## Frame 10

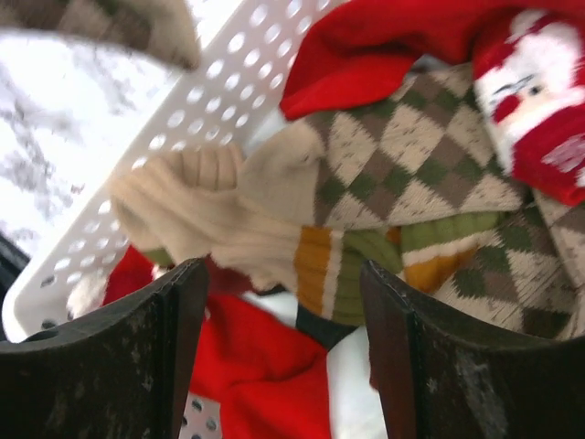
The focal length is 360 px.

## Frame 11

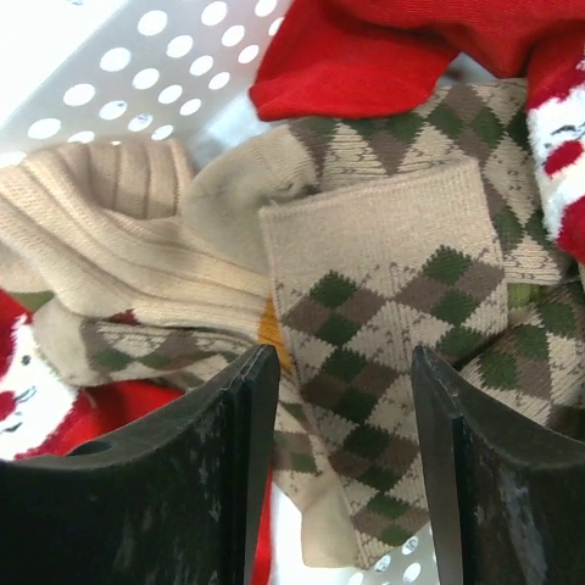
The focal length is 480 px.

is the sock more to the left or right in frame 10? right
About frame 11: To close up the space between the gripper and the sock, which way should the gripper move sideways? left
